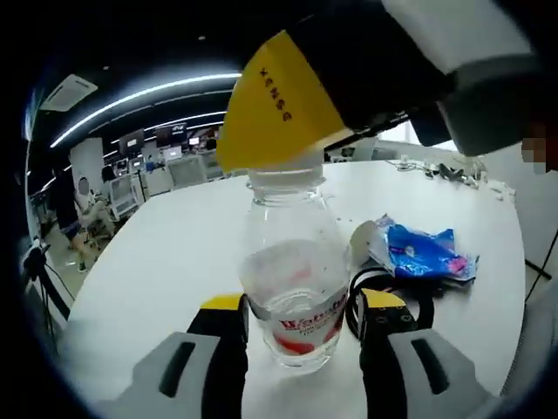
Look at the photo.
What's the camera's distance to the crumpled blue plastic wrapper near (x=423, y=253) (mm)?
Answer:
195 millimeters.
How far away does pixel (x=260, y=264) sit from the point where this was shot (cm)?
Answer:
7 centimeters.
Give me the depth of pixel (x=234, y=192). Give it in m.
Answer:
0.68 meters.
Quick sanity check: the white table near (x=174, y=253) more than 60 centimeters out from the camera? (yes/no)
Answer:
No.
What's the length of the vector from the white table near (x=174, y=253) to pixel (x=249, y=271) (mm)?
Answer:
320 millimeters.
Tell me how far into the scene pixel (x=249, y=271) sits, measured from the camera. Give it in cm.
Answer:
8 centimeters.
